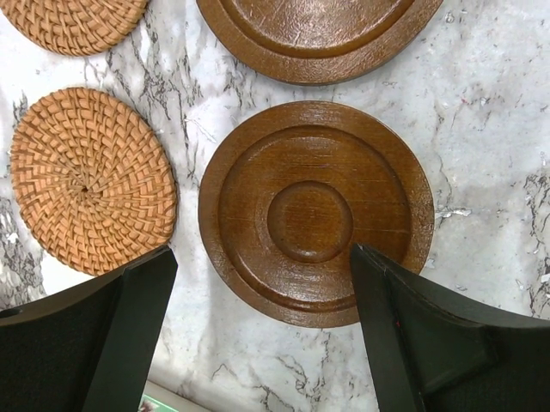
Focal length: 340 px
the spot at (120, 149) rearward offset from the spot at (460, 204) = 2.7 cm.
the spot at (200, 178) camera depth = 17.5 cm.
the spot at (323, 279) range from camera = 16.3 cm.
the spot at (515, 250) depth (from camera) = 14.8 cm.
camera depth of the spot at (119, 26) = 16.0 cm.
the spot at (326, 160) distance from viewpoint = 14.9 cm.
